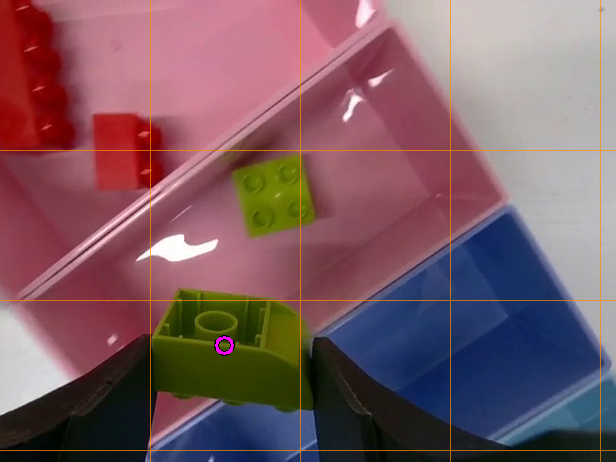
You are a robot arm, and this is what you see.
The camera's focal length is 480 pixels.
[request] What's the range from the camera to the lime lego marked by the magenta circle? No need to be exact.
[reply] approx. 13 cm
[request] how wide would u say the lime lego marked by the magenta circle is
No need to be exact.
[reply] approx. 4 cm
